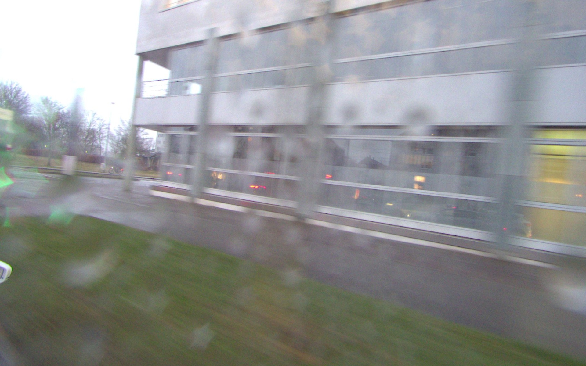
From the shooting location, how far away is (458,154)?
828cm

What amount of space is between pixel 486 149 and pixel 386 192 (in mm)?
2771

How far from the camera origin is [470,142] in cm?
785

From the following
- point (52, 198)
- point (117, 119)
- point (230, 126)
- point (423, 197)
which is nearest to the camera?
point (423, 197)

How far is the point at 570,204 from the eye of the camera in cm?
680

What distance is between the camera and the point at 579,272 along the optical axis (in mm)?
6373

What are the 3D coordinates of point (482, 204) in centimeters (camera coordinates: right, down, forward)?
(479, 32, 769)

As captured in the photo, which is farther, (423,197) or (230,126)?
(230,126)

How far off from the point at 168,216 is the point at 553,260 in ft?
30.6

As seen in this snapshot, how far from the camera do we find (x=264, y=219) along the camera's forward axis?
10.0 meters

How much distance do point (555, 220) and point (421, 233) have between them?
2881 millimetres

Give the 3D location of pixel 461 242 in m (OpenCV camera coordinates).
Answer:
(4.18, 1.24, 7.51)

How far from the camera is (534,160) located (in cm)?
713

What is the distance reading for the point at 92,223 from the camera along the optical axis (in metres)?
6.17

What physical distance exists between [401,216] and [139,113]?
1356 centimetres

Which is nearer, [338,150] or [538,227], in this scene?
[538,227]

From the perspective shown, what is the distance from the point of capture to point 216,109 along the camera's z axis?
1246cm

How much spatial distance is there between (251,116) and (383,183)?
5.56 m

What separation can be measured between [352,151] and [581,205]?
563 cm

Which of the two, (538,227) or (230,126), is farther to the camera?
(230,126)

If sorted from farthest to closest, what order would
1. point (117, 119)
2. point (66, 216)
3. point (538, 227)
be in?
point (117, 119)
point (538, 227)
point (66, 216)

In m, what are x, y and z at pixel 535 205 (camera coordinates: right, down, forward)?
(5.66, 0.33, 7.08)

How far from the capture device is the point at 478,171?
26.4 ft
